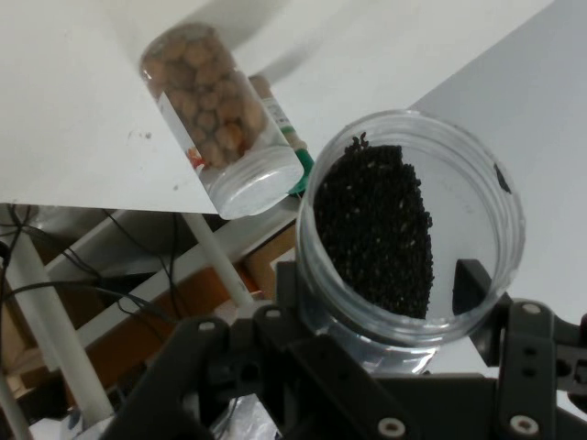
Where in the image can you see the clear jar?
(413,230)

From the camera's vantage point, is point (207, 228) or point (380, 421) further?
point (207, 228)

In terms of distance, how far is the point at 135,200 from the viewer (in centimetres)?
57.2

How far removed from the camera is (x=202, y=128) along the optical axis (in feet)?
1.171

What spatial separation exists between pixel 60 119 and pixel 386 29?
1.018 ft

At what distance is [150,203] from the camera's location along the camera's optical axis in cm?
60.3

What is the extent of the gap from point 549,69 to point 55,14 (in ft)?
2.338

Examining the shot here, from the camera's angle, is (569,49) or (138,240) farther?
(138,240)

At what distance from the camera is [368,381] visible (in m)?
0.104

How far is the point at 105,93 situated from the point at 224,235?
931 mm

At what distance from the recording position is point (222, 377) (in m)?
0.134

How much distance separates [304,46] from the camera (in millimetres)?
477

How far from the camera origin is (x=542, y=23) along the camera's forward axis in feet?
2.620

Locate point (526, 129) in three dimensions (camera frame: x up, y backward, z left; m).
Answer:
(0.133, -0.829, -0.344)

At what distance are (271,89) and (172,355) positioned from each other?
1.376 feet

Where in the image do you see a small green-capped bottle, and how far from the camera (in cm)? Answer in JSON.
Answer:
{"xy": [276, 105], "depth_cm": 48.1}

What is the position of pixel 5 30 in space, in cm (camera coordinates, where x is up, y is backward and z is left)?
(10.0, -29.7, 15.3)

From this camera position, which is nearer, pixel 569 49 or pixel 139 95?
pixel 139 95

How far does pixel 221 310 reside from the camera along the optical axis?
1313mm
